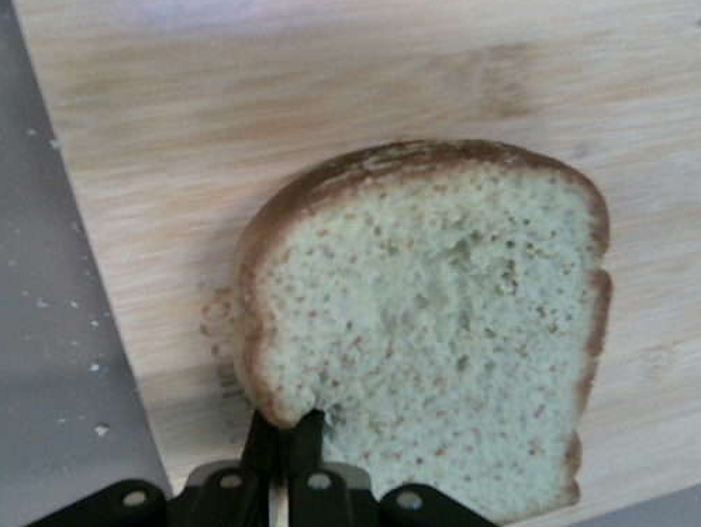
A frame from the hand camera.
wooden cutting board pixel: column 294, row 45
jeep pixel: No jeep in view.
